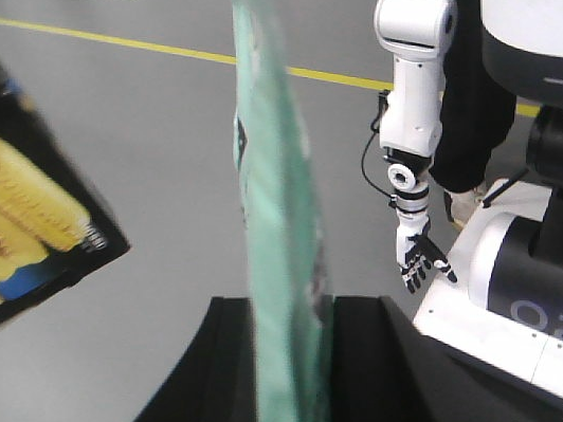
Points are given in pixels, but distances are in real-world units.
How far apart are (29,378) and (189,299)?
447mm

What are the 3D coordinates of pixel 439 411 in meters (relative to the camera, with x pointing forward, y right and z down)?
(0.073, 0.022, 0.028)

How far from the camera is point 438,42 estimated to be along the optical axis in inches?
26.10

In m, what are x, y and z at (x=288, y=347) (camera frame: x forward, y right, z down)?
(0.079, 0.001, 0.021)

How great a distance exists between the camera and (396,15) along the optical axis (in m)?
0.673

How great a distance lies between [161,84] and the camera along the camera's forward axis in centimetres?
245.0

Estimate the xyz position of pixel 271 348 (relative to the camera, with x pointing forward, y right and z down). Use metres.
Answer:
(0.079, -0.001, 0.021)

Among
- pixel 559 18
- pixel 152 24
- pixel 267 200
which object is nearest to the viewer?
pixel 267 200

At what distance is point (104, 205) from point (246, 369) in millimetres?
206

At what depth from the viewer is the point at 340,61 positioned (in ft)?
7.225

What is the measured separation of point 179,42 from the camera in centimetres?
275.0

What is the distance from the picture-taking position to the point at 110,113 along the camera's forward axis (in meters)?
2.354

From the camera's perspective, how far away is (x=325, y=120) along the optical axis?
1927mm

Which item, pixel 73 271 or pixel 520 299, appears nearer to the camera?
pixel 73 271

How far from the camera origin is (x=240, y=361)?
0.091 metres

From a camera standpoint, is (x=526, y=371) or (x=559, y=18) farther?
(x=526, y=371)

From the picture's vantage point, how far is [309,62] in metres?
2.259

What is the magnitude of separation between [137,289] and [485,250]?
1.020 meters

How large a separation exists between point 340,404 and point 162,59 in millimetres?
2745

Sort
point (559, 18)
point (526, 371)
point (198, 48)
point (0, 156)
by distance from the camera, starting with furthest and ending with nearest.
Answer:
point (198, 48)
point (526, 371)
point (559, 18)
point (0, 156)

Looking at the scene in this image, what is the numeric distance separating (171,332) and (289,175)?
1.375 m

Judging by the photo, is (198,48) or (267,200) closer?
(267,200)

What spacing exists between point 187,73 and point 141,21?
0.880 m
